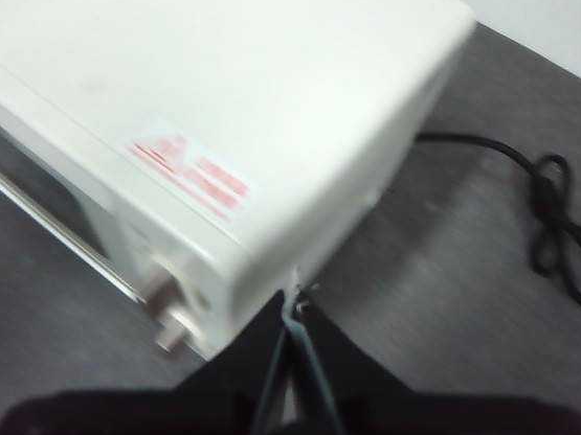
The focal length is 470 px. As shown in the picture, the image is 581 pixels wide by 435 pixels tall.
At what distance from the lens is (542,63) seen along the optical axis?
0.548m

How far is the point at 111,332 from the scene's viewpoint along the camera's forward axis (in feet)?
1.131

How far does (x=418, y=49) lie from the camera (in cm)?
22.8

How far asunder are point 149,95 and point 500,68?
0.468 m

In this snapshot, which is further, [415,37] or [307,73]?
[415,37]

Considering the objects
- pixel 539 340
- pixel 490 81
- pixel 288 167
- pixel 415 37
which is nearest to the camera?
pixel 288 167

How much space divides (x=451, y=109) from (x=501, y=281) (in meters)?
0.193

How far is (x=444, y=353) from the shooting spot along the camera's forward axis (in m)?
0.366

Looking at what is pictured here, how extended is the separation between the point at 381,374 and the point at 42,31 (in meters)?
0.202

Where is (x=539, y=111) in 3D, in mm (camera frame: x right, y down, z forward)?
(268, -115, 508)

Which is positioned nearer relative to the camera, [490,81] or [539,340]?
[539,340]

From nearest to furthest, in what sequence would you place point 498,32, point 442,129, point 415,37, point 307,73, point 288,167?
point 288,167, point 307,73, point 415,37, point 442,129, point 498,32

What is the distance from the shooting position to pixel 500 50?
550 mm

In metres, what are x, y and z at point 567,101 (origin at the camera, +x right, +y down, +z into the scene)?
(0.306, -0.128, 0.520)

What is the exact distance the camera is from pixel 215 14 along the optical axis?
0.222 m

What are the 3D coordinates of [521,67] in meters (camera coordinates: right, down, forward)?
(0.265, -0.173, 0.541)

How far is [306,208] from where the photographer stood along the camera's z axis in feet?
0.600

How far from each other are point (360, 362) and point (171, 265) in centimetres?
12.1

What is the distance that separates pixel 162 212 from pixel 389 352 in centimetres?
24.9

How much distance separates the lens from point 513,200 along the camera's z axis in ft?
1.466

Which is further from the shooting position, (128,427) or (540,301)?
(540,301)

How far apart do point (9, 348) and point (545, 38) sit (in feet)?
2.005

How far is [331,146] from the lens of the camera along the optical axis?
19.4 centimetres
